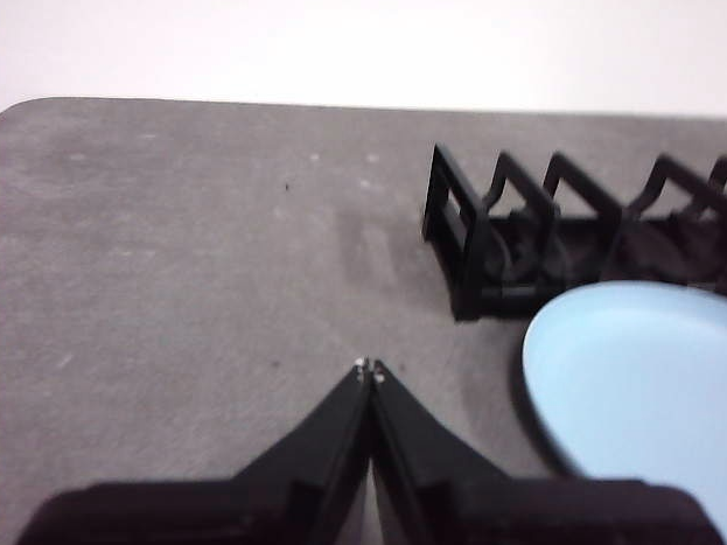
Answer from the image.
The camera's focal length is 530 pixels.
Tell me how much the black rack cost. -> Can't tell from the photo
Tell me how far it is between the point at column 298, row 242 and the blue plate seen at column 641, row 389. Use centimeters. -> 26.6
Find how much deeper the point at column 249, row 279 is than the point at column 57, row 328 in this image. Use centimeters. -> 5.7
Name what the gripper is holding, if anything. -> Nothing
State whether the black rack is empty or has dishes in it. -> Empty, as far as visible
